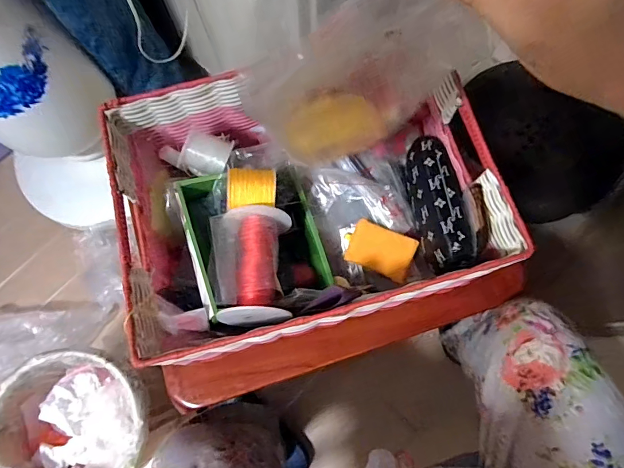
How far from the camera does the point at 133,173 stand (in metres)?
0.43

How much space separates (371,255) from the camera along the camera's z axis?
44.3cm

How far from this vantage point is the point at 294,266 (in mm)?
448

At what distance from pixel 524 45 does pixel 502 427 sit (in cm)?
40.2

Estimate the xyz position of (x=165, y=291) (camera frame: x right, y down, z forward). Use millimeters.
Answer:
(-150, 59, 424)

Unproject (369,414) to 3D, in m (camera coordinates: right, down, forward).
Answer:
(0.123, 0.390, 0.891)

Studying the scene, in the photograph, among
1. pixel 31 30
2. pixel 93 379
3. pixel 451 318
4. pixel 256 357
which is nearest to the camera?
pixel 256 357

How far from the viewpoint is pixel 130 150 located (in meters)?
0.44

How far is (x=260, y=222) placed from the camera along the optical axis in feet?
1.25

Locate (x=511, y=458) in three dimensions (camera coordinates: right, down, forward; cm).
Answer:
(19.8, 22.3, 41.1)

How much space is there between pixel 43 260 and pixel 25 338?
20.1 cm

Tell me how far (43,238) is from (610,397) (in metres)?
1.16

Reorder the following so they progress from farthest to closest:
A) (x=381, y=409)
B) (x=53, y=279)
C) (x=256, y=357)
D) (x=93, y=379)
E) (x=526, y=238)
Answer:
1. (x=53, y=279)
2. (x=381, y=409)
3. (x=93, y=379)
4. (x=256, y=357)
5. (x=526, y=238)

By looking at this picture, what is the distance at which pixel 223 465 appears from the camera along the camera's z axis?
0.40 m

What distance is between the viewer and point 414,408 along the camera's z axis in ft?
2.88

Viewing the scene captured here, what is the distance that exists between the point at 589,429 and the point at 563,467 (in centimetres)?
4.3

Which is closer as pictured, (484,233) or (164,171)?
(484,233)

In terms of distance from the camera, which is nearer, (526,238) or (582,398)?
(526,238)

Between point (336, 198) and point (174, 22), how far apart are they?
0.57 m

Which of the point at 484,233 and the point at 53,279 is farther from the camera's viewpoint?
the point at 53,279

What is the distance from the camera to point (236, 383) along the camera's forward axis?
1.563 feet

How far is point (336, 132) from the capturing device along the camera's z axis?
292mm

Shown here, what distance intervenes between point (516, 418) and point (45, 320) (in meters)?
0.94
